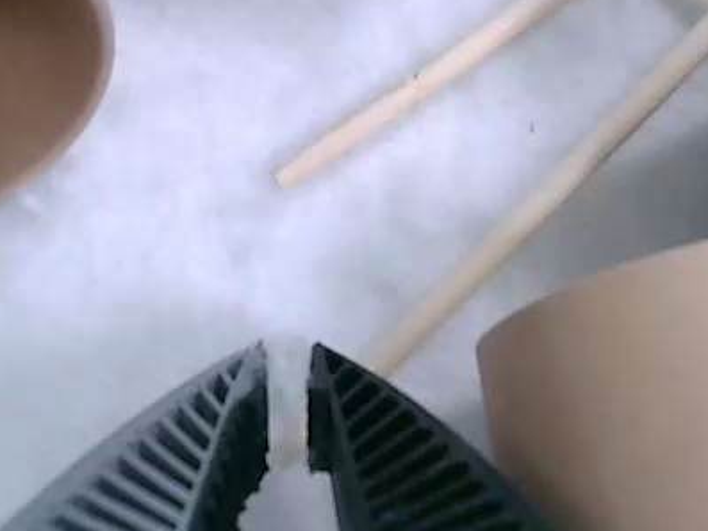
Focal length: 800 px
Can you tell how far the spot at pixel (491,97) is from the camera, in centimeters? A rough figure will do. 15 cm or so.
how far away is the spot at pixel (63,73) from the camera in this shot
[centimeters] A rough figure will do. The spot at pixel (63,73) sits about 13 cm away.
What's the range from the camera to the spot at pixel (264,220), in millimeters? Around 148 mm.
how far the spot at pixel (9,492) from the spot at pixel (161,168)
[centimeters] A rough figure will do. Somewhere around 6 cm.
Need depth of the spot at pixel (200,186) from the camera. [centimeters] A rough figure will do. It's roughly 15 cm from the lens.
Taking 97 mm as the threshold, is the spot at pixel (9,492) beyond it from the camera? Yes
